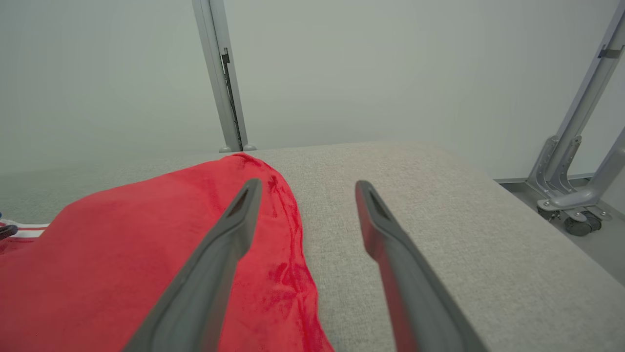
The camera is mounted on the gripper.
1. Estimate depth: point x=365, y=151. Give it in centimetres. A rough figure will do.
It's 39 cm away.
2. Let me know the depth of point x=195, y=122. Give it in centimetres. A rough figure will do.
I'd estimate 64 cm.
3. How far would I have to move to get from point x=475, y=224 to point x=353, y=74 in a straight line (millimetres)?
About 479 mm apart.
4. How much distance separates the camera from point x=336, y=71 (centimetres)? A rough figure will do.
60 cm.
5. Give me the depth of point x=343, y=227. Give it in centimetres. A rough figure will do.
It's about 24 cm away.
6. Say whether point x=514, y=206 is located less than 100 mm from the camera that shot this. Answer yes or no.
No
